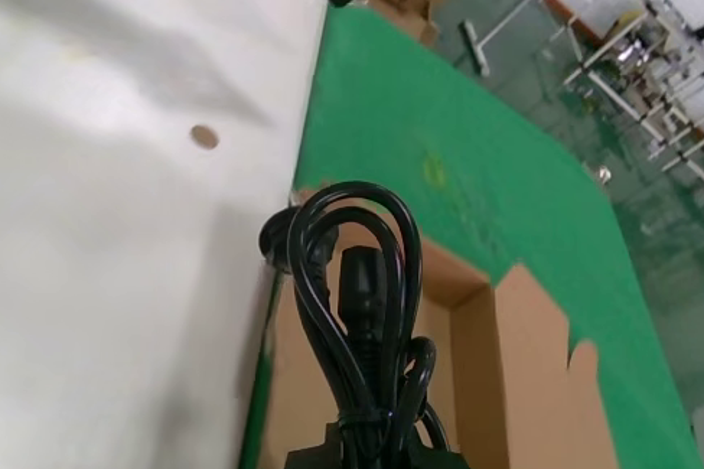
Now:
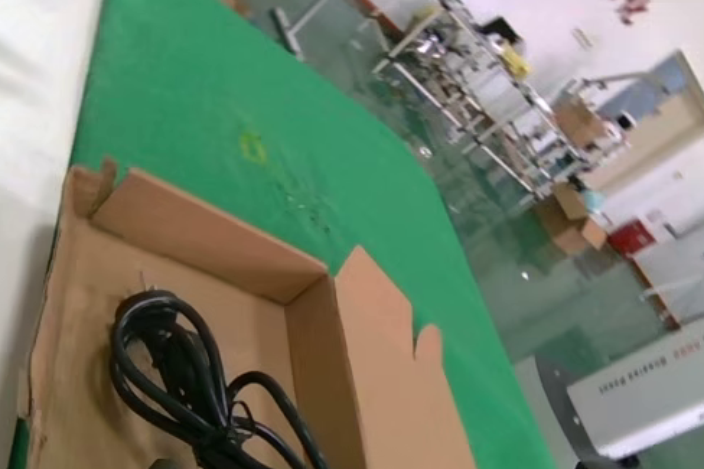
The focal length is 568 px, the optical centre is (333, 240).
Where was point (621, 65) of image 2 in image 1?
out of view
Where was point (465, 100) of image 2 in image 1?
[669, 111]
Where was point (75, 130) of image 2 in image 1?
[298, 158]
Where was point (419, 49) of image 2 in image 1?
[618, 57]
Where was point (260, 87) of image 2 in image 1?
[443, 116]
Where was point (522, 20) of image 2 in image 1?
out of view
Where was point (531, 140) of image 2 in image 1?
out of view
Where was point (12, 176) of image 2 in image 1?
[256, 194]
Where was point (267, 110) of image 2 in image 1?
[448, 137]
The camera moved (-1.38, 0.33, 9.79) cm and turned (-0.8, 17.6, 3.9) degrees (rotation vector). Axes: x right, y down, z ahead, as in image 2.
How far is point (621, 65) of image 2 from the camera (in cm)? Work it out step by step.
Match in image 1: out of view, so can't triangulate
Estimated depth ~ 547.2 cm
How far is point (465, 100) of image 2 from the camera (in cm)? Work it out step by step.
Match in image 1: (669, 111)
Lens distortion: small
With the camera's turn undone = (669, 111) rotated by (0.8, -17.6, -3.9) degrees = (457, 103)
Disparity in x = 457 - 465 = -8 px, too small to triangulate
Estimated depth ~ 502.2 cm
